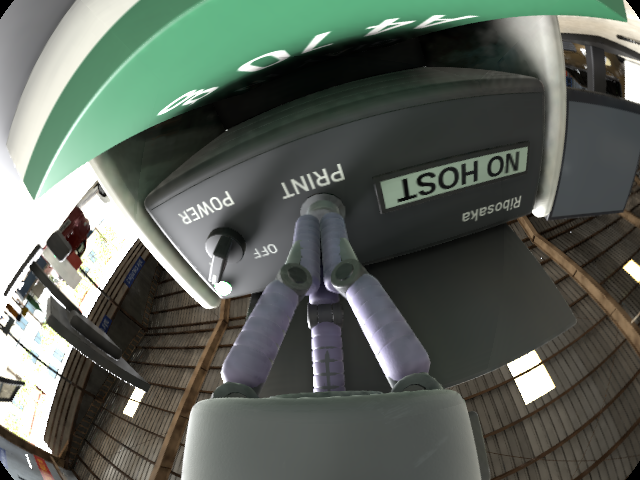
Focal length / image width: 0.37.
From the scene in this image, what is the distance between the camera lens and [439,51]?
20.0 cm

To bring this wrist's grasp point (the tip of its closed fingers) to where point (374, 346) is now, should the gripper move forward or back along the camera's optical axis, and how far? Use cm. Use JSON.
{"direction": "back", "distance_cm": 6.5}

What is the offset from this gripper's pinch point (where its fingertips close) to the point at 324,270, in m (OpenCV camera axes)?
(0.001, 0.014, -0.028)

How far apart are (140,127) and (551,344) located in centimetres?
682.6

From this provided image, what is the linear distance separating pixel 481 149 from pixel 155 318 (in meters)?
13.976

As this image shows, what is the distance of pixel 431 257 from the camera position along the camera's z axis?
172 mm

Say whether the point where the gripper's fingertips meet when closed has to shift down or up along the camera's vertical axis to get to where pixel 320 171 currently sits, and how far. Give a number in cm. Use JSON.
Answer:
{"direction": "up", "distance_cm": 3.9}

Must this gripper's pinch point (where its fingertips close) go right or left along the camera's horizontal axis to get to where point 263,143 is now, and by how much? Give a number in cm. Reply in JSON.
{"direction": "left", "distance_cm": 3.3}

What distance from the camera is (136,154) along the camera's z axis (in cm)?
14.4

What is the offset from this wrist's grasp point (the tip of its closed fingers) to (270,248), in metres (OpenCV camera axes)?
(-0.037, 0.007, 0.040)

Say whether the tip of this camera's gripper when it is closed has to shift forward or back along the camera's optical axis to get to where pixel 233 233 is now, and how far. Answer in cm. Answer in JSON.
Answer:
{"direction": "forward", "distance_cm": 2.4}

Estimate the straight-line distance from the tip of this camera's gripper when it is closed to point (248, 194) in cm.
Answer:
5.4

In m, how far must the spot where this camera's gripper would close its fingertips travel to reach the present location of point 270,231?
0.046

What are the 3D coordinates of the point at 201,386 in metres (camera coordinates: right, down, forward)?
(-3.694, 4.566, 5.663)

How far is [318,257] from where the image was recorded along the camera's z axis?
10.8cm

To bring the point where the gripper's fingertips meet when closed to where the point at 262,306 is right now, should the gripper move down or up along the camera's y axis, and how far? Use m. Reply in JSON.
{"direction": "down", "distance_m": 0.023}

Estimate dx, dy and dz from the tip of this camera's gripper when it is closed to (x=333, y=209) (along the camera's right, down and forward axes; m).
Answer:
(0.007, -0.017, 0.008)

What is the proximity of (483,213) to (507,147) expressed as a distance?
5.6cm

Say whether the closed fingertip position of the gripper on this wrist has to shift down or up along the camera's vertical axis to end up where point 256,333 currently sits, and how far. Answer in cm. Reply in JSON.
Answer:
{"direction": "down", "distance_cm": 2.9}

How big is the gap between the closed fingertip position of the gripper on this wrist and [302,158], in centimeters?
4.7
